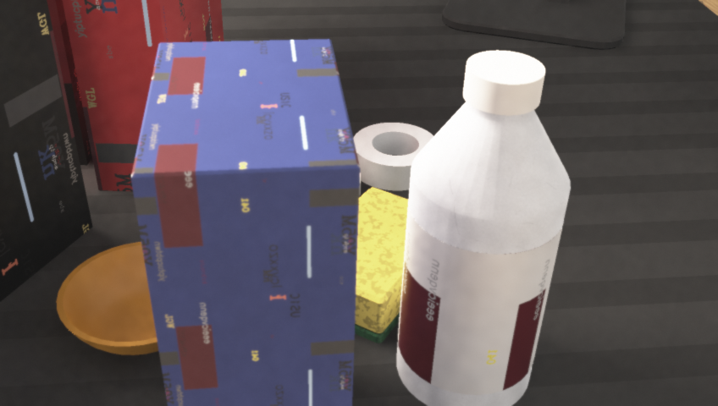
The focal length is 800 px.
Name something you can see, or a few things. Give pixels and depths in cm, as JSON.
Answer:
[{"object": "box", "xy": [250, 222], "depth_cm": 22.9}, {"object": "bottle", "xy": [481, 241], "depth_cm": 31.3}]

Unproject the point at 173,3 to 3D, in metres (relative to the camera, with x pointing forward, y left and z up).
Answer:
(0.476, 0.111, 0.119)

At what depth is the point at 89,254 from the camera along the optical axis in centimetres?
46.2

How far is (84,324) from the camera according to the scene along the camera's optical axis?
1.309ft

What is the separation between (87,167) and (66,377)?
0.193 m

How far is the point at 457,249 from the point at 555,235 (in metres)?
0.042

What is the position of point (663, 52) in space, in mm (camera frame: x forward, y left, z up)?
(721, -275, 136)

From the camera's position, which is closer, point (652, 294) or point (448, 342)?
point (448, 342)

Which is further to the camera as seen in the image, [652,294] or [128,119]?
[128,119]

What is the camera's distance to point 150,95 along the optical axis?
254 millimetres

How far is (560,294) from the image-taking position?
1.456 feet

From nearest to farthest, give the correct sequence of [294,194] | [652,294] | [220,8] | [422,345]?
[294,194] < [422,345] < [652,294] < [220,8]

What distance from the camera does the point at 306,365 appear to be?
10.42 inches

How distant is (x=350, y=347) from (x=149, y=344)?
0.146 m

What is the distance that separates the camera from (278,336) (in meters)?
0.255

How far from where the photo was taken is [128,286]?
42.9 centimetres

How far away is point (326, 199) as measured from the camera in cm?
22.7

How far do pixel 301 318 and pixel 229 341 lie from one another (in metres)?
0.024
